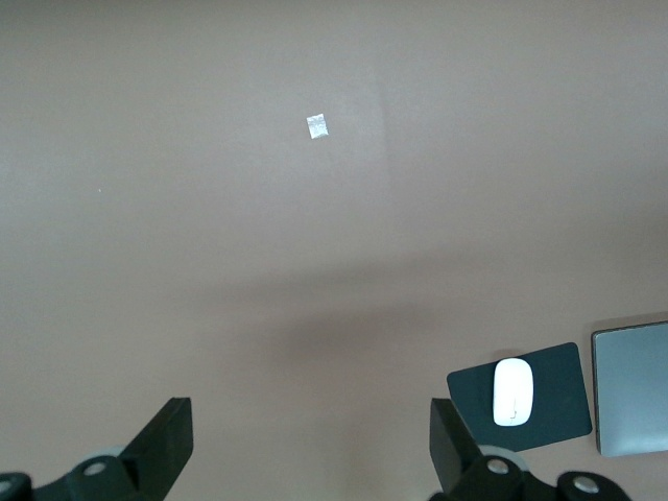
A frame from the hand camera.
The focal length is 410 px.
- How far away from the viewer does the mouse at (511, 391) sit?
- 61 centimeters
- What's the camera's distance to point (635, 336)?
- 61 centimeters
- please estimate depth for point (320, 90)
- 55 centimeters
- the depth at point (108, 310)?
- 61 centimeters
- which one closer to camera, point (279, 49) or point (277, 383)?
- point (279, 49)
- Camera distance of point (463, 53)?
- 54 centimeters
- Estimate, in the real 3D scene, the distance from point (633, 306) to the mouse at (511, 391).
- 22 centimeters
